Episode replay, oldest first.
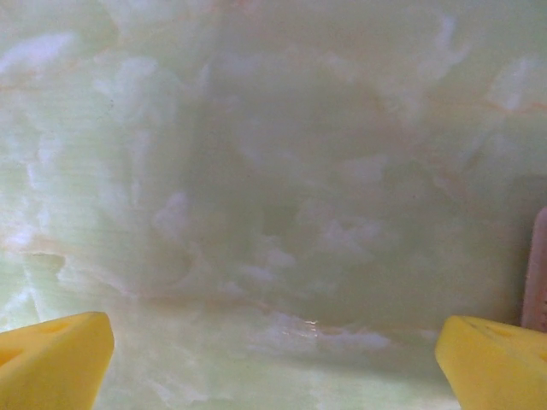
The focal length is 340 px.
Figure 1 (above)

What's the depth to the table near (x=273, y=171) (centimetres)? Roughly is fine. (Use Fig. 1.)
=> Roughly 9 cm
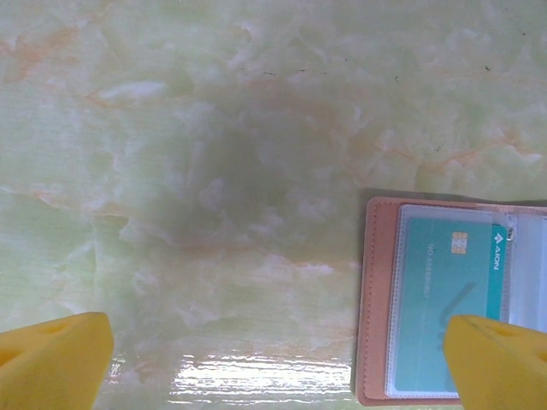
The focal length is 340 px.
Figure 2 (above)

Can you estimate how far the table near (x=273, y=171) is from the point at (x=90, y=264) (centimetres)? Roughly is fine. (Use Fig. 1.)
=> Roughly 7 cm
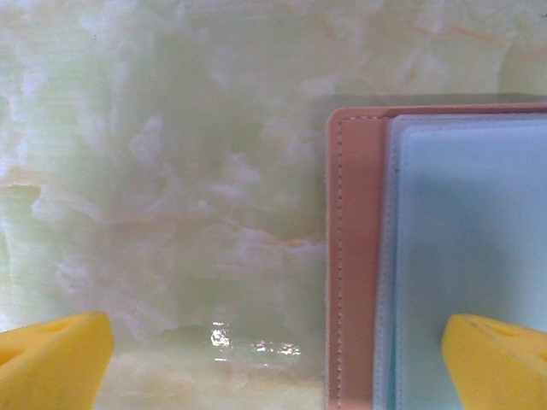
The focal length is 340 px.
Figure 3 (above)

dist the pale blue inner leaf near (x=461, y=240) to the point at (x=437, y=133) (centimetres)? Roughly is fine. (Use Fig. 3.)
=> Roughly 3 cm
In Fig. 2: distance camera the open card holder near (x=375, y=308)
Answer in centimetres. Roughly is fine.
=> Roughly 17 cm
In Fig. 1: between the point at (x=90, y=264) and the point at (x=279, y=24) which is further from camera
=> The point at (x=90, y=264)
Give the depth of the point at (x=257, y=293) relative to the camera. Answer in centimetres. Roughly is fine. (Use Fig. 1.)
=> Roughly 10 cm
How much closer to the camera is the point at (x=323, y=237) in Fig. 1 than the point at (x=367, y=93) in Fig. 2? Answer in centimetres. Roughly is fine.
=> 8 cm
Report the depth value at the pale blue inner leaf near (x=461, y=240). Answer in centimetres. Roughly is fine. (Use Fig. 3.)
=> Roughly 9 cm
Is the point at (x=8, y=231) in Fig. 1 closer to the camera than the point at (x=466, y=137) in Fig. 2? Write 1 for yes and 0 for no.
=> 1
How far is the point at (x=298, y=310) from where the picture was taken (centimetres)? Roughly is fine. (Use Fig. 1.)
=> Roughly 10 cm
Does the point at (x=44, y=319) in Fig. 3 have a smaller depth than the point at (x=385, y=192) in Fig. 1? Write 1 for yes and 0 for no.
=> 0
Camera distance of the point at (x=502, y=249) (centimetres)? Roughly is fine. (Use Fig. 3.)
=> Roughly 9 cm
